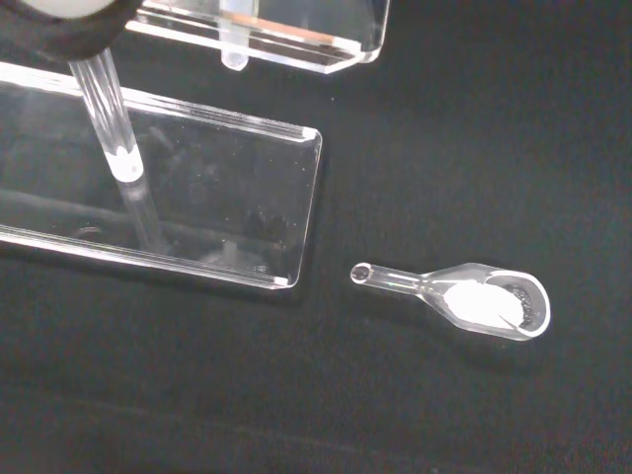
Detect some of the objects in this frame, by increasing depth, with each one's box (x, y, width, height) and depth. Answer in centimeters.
clear acrylic tray: [127, 0, 263, 73], 15.3 cm
translucent plastic tube: [69, 48, 75, 135], 24.4 cm
glass weighing funnel: [351, 263, 199, 78], 32.3 cm
clear acrylic tray: [0, 63, 322, 226], 33.0 cm

